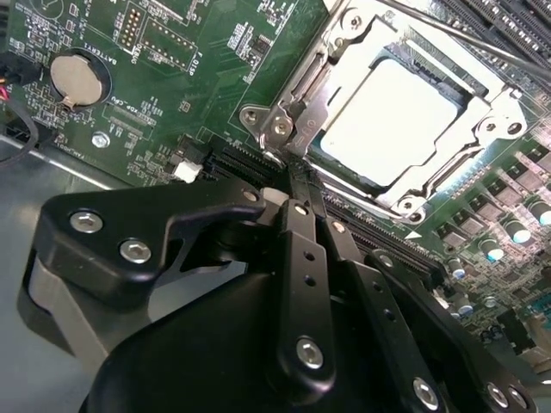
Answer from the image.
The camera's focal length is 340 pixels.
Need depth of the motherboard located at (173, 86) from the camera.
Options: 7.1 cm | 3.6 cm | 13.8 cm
13.8 cm
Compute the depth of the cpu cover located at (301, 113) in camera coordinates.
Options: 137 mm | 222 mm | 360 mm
137 mm
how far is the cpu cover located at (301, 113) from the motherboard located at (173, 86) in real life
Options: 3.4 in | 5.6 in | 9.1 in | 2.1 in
2.1 in
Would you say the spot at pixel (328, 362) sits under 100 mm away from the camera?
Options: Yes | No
Yes
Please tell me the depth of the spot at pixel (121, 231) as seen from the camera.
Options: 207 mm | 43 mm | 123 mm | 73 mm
73 mm
